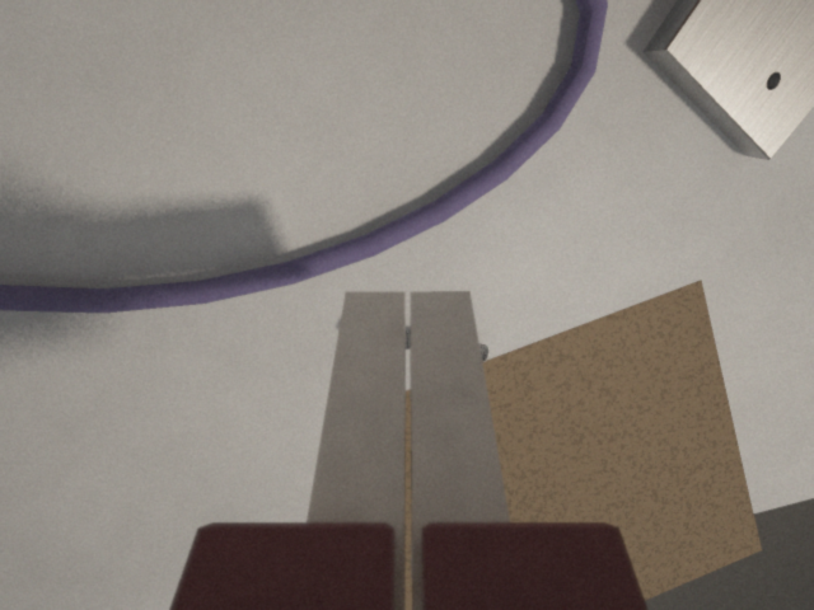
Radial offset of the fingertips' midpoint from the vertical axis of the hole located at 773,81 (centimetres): 11.8 centimetres
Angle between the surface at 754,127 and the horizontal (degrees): 0 degrees
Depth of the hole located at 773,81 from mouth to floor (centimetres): 0.3 centimetres
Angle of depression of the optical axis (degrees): 60 degrees
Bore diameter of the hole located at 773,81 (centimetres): 0.5 centimetres
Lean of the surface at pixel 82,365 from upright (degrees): 90 degrees
